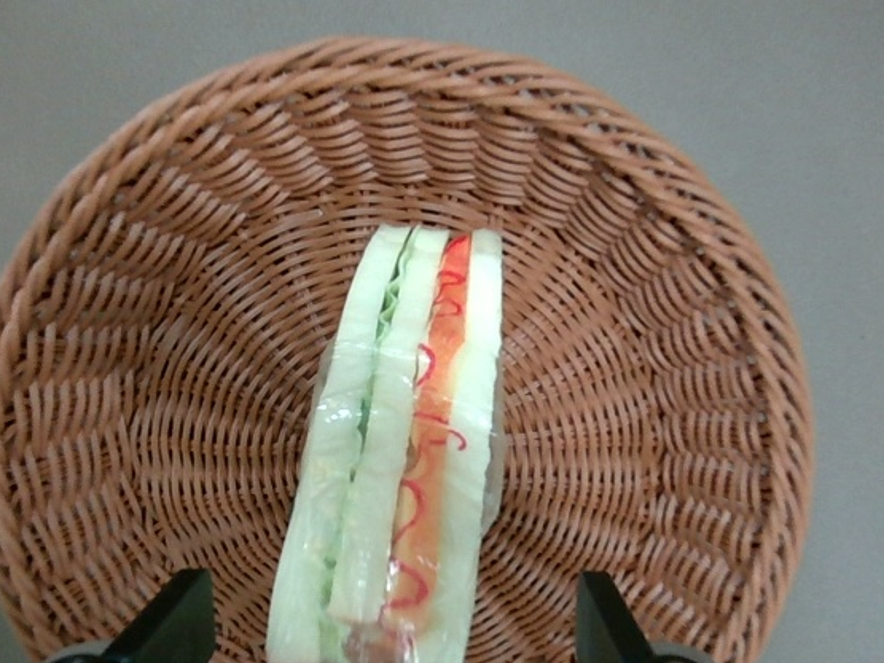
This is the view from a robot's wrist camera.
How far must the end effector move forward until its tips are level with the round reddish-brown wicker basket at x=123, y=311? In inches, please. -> 3.2
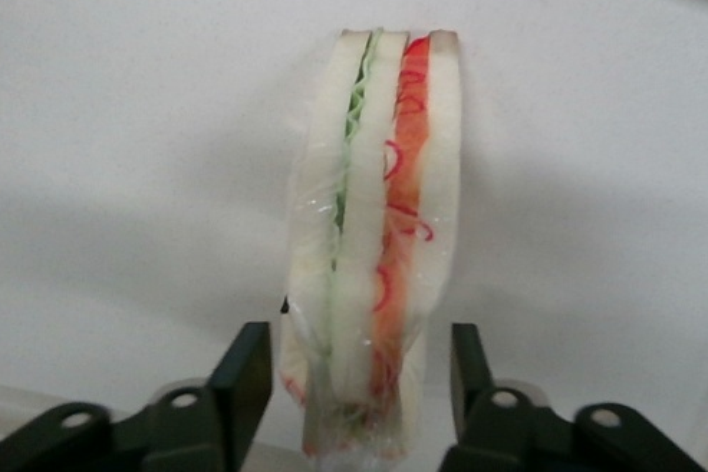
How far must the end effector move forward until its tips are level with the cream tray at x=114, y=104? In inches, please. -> 2.9
